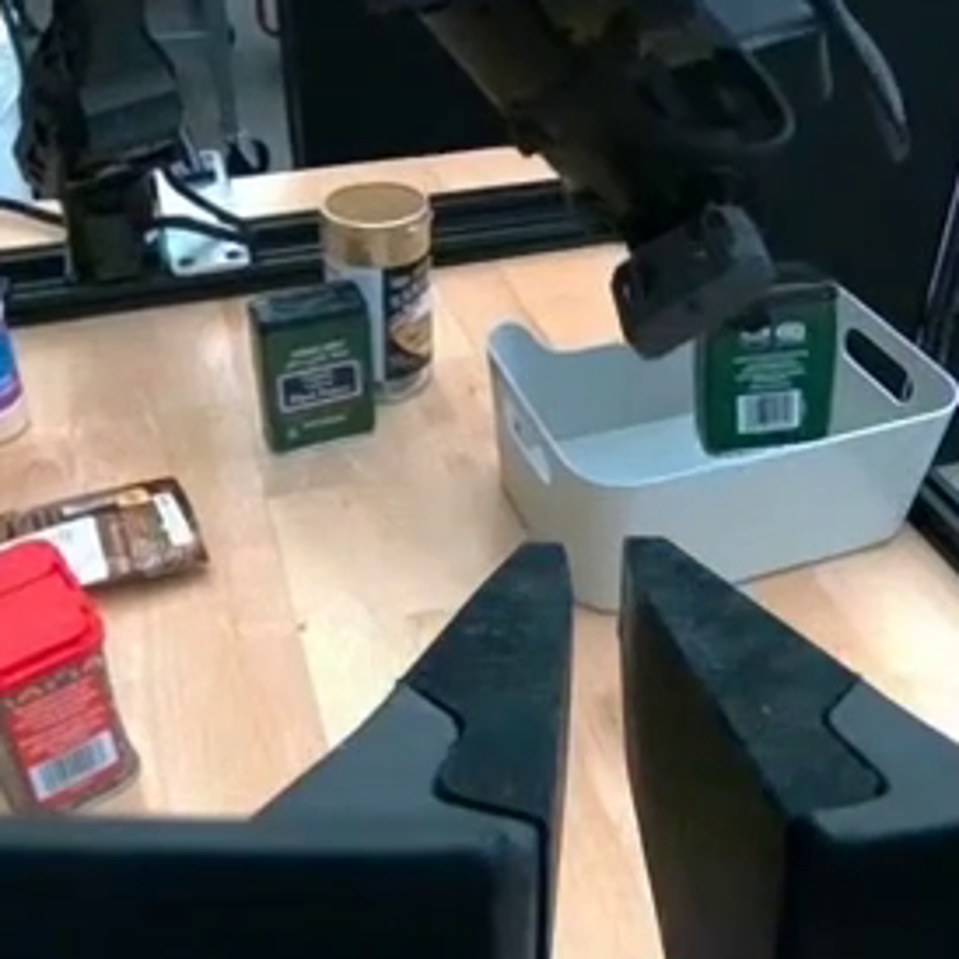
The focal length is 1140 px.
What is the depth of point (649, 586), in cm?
9.2
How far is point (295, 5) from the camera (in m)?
1.43
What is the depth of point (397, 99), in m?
1.52
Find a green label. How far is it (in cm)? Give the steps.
Pixel: (761, 376)
Endpoints: (698, 358), (841, 358)
Span in the image = 841 - 698 = 143 px
True span ≈ 6.5 cm
Distance from the camera = focal length · true span / span in the image = 1140 · 6.5 / 143 = 51.8 cm
